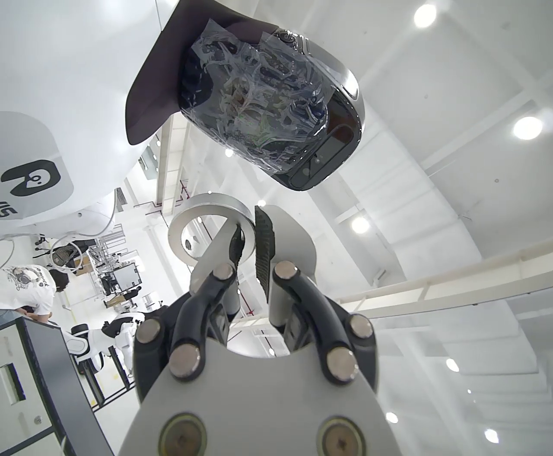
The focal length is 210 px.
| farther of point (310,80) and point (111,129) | Point (310,80). |
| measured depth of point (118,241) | 609.8 centimetres. |
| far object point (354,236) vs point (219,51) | Point (354,236). |
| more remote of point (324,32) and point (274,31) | Point (324,32). |
